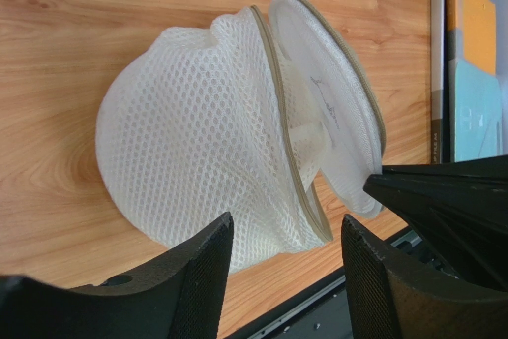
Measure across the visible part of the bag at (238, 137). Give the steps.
Physical span ≈ 15.2 cm
Edge pixels: (206, 29), (274, 254)
Apparent span = √((274 - 206)² + (254 - 29)²) = 235 px
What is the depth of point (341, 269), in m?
0.37
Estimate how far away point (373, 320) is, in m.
0.09
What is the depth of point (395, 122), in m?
0.42
